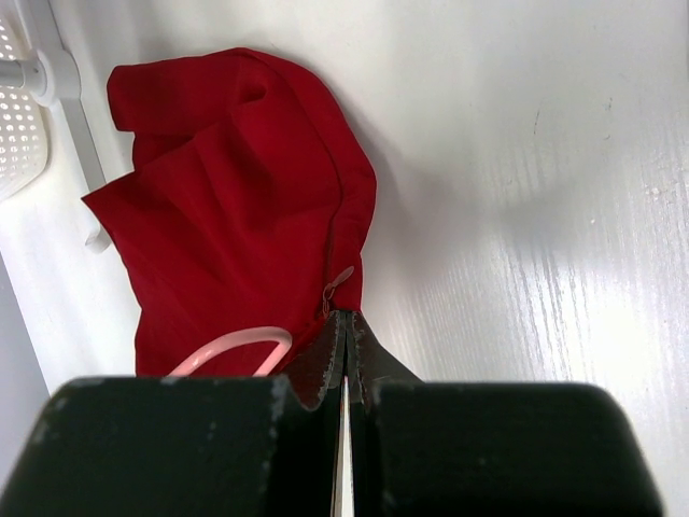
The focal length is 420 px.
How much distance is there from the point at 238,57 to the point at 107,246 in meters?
0.277

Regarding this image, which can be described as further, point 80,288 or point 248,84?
point 80,288

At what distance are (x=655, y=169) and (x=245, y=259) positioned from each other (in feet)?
0.912

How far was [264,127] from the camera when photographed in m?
0.297

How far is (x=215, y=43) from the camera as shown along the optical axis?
0.336 m

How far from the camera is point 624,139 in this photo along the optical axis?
0.680 ft

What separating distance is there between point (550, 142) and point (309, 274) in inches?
7.06

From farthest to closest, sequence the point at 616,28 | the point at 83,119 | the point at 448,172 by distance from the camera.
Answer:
1. the point at 83,119
2. the point at 448,172
3. the point at 616,28

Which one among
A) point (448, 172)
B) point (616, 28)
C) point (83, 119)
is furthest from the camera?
point (83, 119)

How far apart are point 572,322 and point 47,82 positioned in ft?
1.773

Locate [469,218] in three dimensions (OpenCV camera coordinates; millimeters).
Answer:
(79, -36, 261)

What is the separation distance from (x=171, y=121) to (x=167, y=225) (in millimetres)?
92

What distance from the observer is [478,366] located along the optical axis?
282mm

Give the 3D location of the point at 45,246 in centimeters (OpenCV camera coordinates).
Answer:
(-45.0, -4.5, 61.7)

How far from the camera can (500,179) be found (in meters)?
0.245

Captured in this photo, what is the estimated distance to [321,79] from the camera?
29.4 centimetres

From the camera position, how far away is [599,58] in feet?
0.671

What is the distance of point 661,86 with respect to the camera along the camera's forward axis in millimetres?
194

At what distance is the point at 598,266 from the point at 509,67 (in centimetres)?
12.2

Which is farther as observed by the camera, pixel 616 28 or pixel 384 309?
pixel 384 309

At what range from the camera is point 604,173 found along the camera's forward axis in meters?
0.216

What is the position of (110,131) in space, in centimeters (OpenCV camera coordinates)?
(-25.4, -15.6, 44.3)
